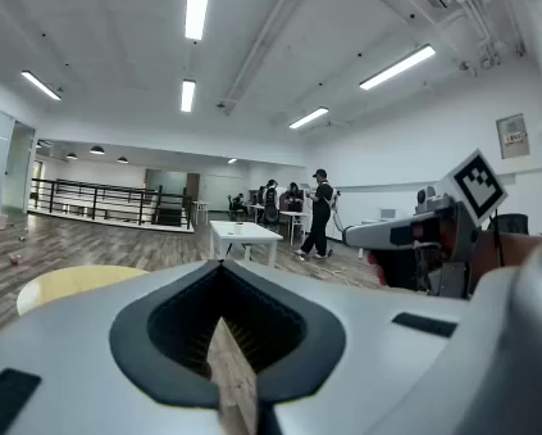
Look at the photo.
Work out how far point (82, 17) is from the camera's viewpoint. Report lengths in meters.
0.99 m
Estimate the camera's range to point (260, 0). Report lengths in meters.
1.55 m
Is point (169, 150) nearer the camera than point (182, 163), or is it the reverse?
Point (169, 150)
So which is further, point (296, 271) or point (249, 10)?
Point (296, 271)
